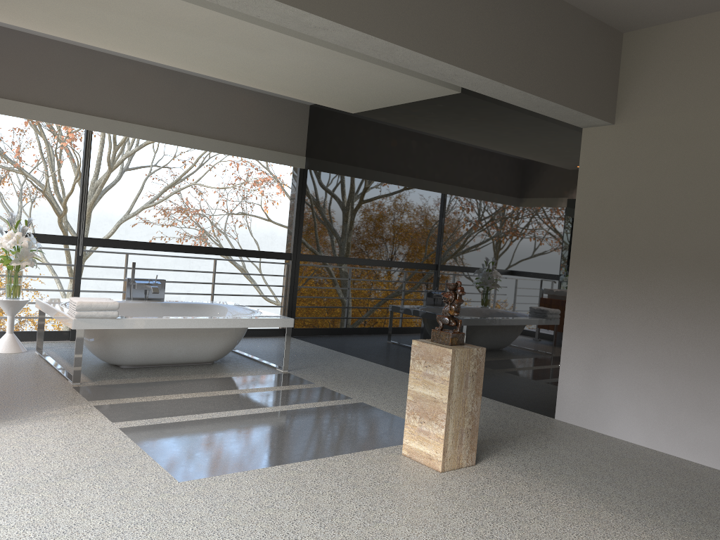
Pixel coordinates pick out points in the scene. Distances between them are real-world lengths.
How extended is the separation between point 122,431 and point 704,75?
4.40m

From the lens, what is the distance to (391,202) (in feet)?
21.9

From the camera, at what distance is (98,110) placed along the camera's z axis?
6447 mm

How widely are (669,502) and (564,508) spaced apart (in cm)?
66

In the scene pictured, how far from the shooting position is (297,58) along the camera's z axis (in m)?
5.33

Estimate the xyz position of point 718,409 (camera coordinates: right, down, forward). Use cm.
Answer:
(232, 94, 402)

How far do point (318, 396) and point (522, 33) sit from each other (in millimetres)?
3056

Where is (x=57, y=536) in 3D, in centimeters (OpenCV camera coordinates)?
(-117, 105, 241)

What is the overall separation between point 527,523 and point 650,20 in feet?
11.6

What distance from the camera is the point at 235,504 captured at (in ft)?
9.31

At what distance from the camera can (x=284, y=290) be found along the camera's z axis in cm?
1215

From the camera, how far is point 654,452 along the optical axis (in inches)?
168

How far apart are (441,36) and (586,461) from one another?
274 centimetres

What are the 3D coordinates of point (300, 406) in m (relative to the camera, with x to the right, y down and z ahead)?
(-0.44, 1.07, 4.67)

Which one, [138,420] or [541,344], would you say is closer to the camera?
[138,420]

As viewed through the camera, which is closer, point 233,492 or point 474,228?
point 233,492

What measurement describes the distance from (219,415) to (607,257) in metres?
3.05

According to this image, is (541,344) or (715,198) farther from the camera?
(541,344)

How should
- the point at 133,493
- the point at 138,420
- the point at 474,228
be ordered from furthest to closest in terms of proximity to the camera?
1. the point at 474,228
2. the point at 138,420
3. the point at 133,493

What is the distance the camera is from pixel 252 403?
4628mm

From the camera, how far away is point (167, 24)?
4.74m

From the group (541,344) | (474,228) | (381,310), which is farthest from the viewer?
(381,310)

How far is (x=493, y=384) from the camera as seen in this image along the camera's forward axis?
215 inches
